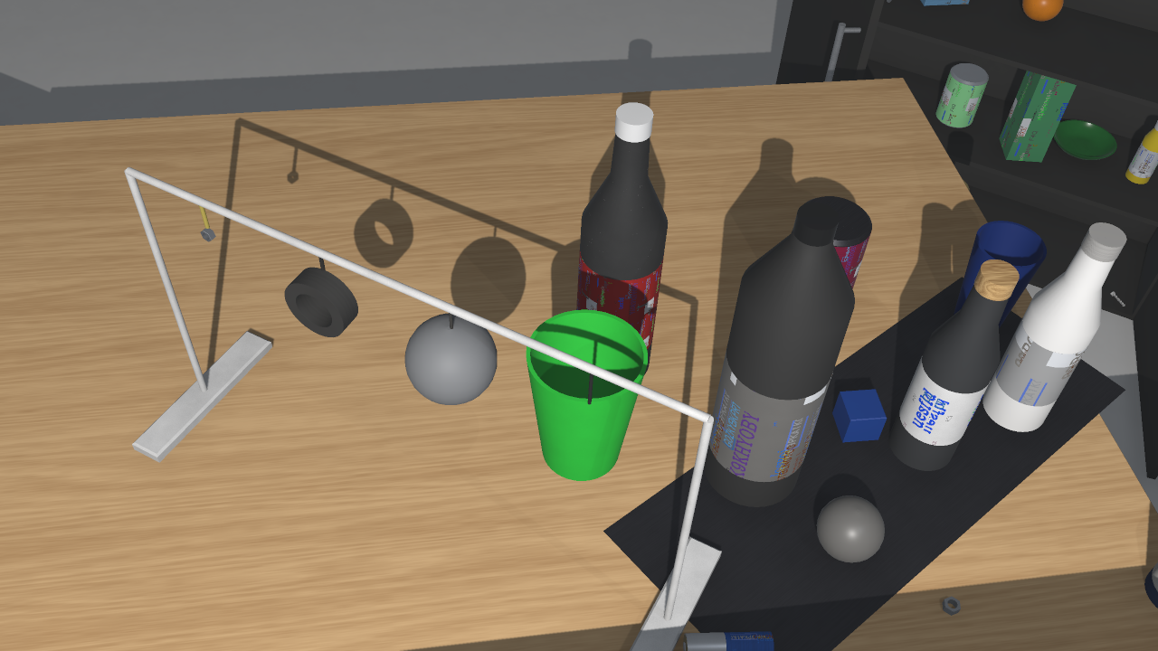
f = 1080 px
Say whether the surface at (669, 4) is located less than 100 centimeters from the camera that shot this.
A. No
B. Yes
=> A
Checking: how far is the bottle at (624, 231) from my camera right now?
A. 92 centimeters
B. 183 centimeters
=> A
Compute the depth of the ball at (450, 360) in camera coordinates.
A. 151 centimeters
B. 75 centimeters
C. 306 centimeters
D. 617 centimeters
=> B
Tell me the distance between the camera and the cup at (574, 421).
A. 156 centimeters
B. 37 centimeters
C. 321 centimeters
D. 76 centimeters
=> D
